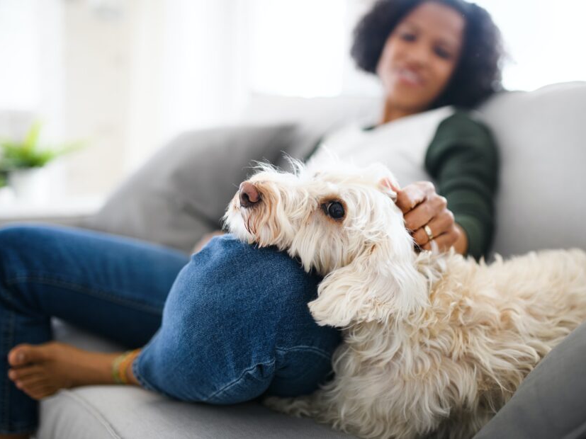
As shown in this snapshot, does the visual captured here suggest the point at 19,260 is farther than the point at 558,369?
Yes

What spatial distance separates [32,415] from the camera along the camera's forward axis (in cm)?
109

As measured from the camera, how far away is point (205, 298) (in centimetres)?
75

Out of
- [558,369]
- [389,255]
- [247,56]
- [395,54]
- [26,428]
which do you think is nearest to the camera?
[558,369]

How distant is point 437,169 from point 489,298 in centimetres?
52

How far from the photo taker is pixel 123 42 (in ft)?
12.8

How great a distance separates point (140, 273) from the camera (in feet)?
3.88

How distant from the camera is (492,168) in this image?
1.17 meters

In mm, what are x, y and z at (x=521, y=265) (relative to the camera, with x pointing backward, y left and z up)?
(-908, -452, -92)

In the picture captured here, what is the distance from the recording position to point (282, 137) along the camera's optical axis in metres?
1.71

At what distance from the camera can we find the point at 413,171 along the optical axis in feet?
4.02

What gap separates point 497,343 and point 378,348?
19 centimetres

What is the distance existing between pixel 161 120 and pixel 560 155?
9.94 feet

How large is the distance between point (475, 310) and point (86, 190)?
3.97m

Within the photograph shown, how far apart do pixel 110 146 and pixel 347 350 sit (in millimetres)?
3723

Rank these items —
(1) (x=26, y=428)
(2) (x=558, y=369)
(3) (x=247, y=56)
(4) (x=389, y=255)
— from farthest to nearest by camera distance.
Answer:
(3) (x=247, y=56), (1) (x=26, y=428), (4) (x=389, y=255), (2) (x=558, y=369)

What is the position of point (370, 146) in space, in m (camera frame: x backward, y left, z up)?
(-1.35, -0.23, 0.21)

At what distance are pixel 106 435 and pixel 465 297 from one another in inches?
25.5

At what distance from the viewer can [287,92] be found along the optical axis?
10.3 ft

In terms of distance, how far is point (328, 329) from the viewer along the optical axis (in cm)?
80

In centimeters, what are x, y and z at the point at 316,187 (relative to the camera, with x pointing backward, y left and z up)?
(-84, -4, 6)

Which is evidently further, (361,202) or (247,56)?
(247,56)
